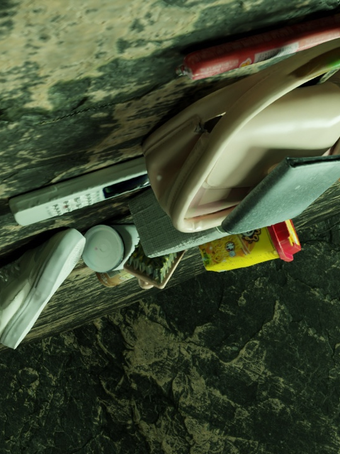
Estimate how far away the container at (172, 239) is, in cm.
72.1
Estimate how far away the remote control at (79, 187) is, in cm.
57.3
